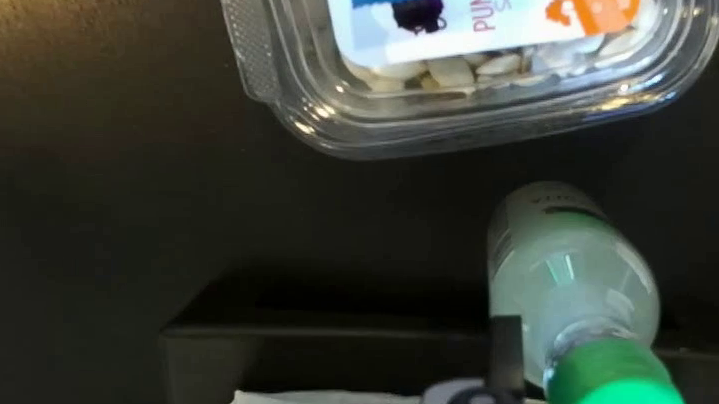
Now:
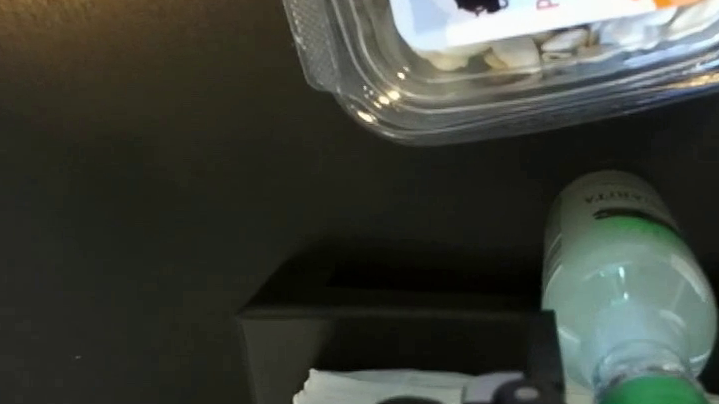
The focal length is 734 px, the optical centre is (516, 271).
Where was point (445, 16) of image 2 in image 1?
[385, 34]
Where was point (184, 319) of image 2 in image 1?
[99, 344]
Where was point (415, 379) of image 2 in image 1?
[346, 399]
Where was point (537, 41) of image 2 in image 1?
[472, 65]
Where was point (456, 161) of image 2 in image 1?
[389, 184]
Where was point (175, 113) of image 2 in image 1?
[100, 130]
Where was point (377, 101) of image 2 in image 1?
[315, 113]
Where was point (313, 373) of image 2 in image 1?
[238, 394]
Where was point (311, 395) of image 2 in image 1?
out of view
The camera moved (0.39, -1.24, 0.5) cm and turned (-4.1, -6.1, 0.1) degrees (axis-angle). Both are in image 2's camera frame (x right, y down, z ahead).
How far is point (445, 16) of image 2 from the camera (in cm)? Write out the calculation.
Same point in image 1: (385, 34)
Lens distortion: small
Without the rotation = (385, 34) rotated by (4.1, 6.1, -0.1) degrees = (462, -22)
Disparity in y = -22 - 16 = -38 px
Pixels from centre = -22 - 271 = -293 px
Depth = (focal length · move down - pixels from centre · move ahead) / disparity = (734 · (-1.24) - (-293) · 0.5) / (-38) = (-910.16 - (-146.5)) / (-38) = -763.66 / (-38) = 20.1 cm
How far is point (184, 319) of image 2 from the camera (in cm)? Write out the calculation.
Same point in image 1: (99, 344)
Lens distortion: small
Without the rotation = (99, 344) rotated by (4.1, 6.1, -0.1) degrees = (198, 289)
Disparity in y = 289 - 319 = -30 px
Pixels from centre = 289 - 271 = 18 px
Depth = (focal length · move down - pixels from centre · move ahead) / disparity = (734 · (-1.24) - 18 · 0.5) / (-30) = (-910.16 - 9) / (-30) = -919.16 / (-30) = 30.6 cm
